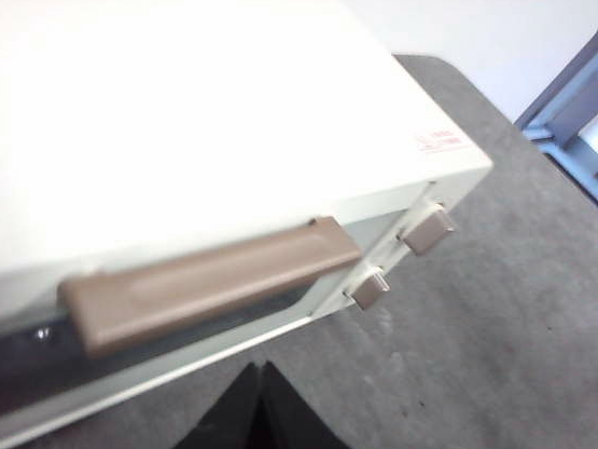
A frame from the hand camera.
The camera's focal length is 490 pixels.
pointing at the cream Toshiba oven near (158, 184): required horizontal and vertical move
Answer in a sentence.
The planar move that aligns the end effector with the cream Toshiba oven is 42 mm left and 30 mm up.

